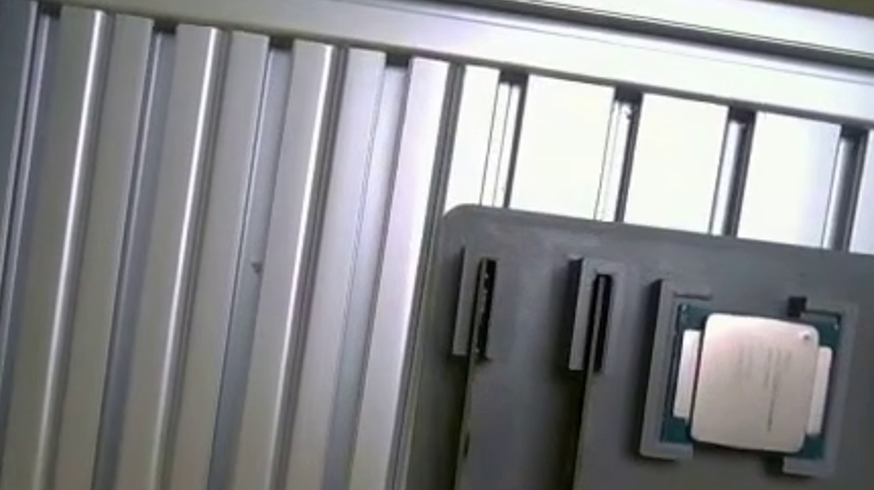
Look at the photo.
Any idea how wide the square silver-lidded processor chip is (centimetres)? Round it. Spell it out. four centimetres
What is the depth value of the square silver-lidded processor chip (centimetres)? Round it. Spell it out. twenty-six centimetres
